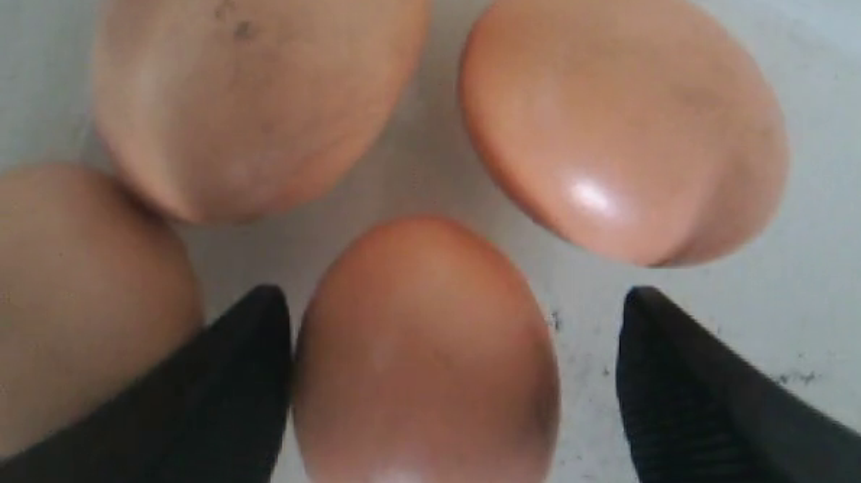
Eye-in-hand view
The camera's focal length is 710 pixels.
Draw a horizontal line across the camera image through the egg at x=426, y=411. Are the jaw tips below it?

No

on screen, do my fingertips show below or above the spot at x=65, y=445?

Above

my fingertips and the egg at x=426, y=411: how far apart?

Roughly 1.0 inches

